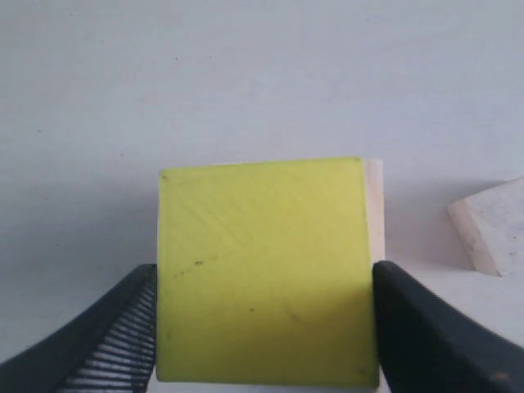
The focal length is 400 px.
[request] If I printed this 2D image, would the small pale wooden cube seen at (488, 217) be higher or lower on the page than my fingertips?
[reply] The small pale wooden cube seen at (488, 217) is higher in the 2D image.
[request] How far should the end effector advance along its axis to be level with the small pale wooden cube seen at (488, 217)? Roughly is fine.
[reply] Looks like 3 in.
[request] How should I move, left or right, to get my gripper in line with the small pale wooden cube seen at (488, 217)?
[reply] Pretty sure it's right.
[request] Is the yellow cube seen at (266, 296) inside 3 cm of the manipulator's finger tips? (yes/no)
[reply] yes
